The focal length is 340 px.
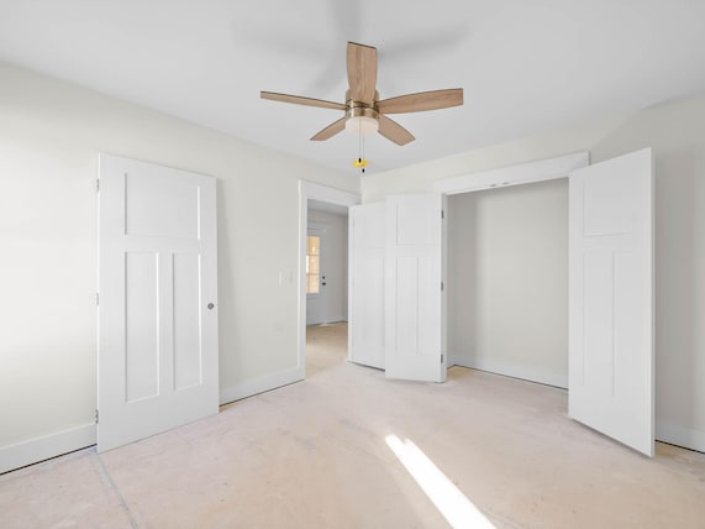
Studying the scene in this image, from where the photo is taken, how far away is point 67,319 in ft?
7.45

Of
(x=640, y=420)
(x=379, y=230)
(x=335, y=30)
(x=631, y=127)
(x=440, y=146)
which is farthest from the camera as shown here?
(x=379, y=230)

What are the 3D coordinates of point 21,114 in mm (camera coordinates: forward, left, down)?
(2129, 1997, -909)

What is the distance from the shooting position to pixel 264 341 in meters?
3.36

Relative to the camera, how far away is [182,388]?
269cm

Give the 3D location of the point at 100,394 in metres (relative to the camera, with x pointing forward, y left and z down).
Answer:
(2.32, 1.67, 0.87)

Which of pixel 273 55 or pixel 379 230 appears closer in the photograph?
pixel 273 55

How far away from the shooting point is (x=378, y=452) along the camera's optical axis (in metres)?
2.22

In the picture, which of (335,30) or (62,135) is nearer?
(335,30)

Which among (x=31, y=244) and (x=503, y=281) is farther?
(x=503, y=281)

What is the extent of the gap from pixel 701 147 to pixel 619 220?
0.73 meters

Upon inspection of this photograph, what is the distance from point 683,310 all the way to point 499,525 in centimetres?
197

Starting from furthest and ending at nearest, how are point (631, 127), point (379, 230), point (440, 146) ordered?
point (379, 230) → point (440, 146) → point (631, 127)

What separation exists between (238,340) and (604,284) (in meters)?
3.03

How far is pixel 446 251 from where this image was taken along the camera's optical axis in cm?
360

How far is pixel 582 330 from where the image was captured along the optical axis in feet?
8.28

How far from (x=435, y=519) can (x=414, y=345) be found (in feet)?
6.70

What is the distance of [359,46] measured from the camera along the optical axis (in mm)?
1467

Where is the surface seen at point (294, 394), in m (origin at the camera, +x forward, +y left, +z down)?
(3.24, 0.54, 1.24)

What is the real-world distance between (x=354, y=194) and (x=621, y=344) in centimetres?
310

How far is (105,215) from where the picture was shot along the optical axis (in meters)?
2.36

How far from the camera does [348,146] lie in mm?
3313

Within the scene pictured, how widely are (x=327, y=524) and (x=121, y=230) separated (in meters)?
2.25
